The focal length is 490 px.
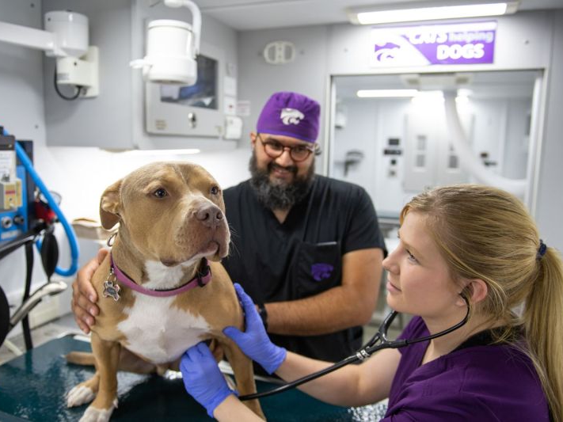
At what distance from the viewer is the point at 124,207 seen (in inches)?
38.9

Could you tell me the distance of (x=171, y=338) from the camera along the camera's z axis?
3.59ft

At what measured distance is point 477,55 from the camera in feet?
7.42

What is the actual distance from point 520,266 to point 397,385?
0.43 m

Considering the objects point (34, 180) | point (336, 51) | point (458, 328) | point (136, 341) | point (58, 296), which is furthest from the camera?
point (336, 51)

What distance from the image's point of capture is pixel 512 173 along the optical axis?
6603 millimetres

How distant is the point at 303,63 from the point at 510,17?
979 millimetres

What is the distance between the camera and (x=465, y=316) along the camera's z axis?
0.92 metres

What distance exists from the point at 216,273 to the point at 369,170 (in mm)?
5864

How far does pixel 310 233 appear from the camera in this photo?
1.68 metres

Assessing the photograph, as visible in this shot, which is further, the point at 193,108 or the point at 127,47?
the point at 193,108

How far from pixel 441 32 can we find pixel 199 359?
1884 millimetres

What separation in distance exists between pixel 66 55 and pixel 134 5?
1.02 feet

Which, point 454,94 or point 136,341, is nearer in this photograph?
point 136,341

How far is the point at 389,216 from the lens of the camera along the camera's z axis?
4.11 metres

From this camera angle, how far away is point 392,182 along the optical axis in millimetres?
6745

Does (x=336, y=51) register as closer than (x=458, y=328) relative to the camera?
No

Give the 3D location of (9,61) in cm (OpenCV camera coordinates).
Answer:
(-100, -55, 177)

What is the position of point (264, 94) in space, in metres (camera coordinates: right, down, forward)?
(-0.10, -0.64, 2.65)

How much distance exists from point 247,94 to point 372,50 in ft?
2.35

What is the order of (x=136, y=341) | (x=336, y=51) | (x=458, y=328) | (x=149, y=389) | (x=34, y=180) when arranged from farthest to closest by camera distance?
(x=336, y=51) > (x=34, y=180) > (x=149, y=389) > (x=136, y=341) > (x=458, y=328)

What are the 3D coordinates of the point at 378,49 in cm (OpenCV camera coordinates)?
(48, -79, 239)

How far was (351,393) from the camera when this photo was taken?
1.28 m
